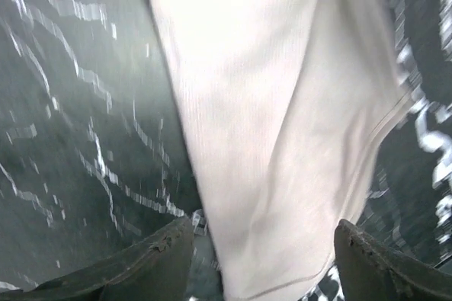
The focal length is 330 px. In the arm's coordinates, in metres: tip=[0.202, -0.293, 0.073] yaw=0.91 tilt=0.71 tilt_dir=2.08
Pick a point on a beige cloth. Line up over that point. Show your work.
Beige cloth: at (290, 95)
Where the gripper would land: (232, 192)
Gap right in the picture ≈ 0.039 m
Gap up in the picture ≈ 0.059 m
Picture right, in the arm's axes = (cos(yaw), sin(yaw)) = (cos(0.91), sin(0.91)) = (0.614, 0.790)
Picture up, in the arm's axes = (-sin(yaw), cos(yaw)) = (-0.790, 0.614)
Move = gap right × picture right + gap up × picture up = 0.039 × (0.614, 0.790) + 0.059 × (-0.790, 0.614) = (-0.023, 0.067) m
New position = tip + move = (0.202, -0.293) + (-0.023, 0.067) = (0.179, -0.226) m
Distance to move = √((-0.023)² + 0.067²) = 0.071 m
Lined up before the move (within 0.02 m)? 0.071 ≥ 0.02, so no
